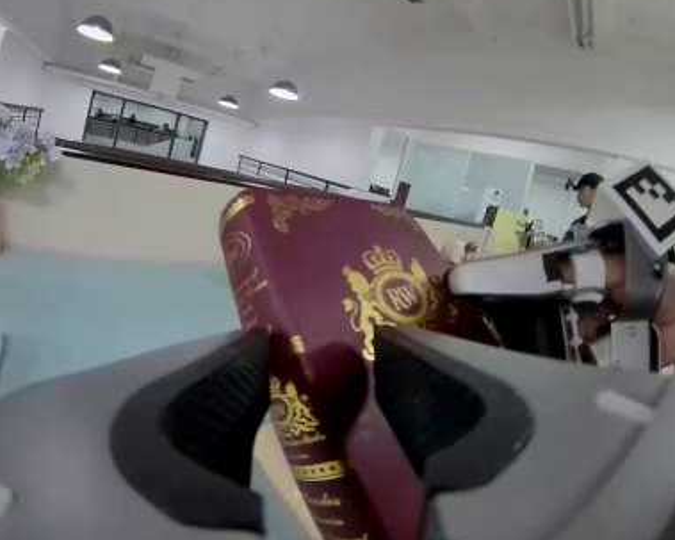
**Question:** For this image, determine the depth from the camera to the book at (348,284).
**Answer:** 0.15 meters.

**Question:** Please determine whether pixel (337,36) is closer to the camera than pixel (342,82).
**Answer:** yes

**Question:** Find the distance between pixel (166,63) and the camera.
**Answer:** Depth: 3.87 meters.

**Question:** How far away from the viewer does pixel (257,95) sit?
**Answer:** That's 5.04 meters.

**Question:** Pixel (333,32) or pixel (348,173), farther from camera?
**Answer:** Pixel (348,173), it's more distant.

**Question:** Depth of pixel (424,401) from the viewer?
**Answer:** 0.09 meters or so.

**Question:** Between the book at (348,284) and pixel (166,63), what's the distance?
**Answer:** The distance is about 6.74 meters.

